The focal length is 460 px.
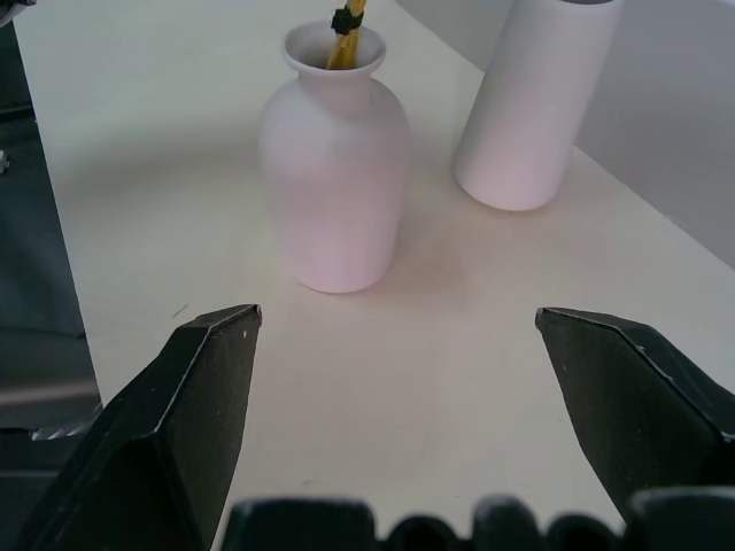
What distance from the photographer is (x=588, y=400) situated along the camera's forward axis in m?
0.083

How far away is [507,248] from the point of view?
315mm

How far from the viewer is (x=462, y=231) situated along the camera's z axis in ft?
1.052

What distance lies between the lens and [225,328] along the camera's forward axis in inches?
3.21

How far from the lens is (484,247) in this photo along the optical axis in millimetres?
314

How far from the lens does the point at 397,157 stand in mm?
217

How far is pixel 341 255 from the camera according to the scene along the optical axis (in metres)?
0.246

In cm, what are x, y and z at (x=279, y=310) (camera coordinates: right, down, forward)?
(-4.9, 2.1, 27.0)

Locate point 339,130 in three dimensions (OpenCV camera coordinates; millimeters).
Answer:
(-10, -62, 195)

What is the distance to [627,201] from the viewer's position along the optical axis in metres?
0.358

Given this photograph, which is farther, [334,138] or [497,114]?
[497,114]

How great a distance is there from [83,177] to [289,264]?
18.4 cm

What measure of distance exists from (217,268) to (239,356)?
0.207 m

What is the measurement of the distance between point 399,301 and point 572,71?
0.538 feet

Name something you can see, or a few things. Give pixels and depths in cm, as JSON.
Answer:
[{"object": "tall tapered vase", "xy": [534, 103], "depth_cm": 27.1}]

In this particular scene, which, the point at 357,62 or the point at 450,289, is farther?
the point at 450,289

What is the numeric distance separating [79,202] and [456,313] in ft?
0.886

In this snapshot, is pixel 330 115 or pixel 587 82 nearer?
pixel 330 115
